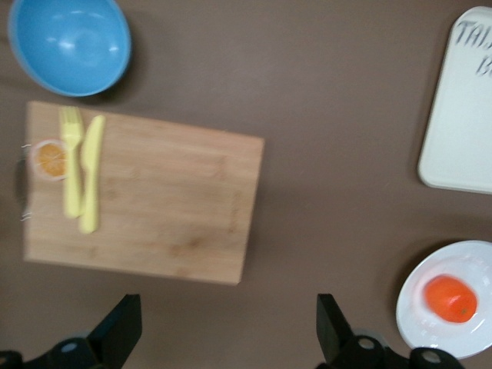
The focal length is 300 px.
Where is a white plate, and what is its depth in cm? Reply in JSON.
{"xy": [465, 260], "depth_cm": 51.5}
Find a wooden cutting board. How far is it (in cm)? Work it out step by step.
Location: (178, 184)
Edges: (29, 180), (251, 214)
Apparent size = sqrt((251 - 29)^2 + (214 - 180)^2) = 225 px
Real size: about 33.2 cm
Distance = focal length * real size / apparent size = 300 * 33.2 / 225 = 44.3 cm
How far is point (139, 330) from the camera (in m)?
0.149
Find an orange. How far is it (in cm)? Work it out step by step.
Location: (448, 296)
Edges: (438, 315), (463, 282)
Apparent size = sqrt((463 - 438)^2 + (315 - 282)^2) = 41 px
Real size: about 6.9 cm
Distance = focal length * real size / apparent size = 300 * 6.9 / 41 = 50.5 cm
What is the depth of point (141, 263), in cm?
46.7
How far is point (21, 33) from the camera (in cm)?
36.2
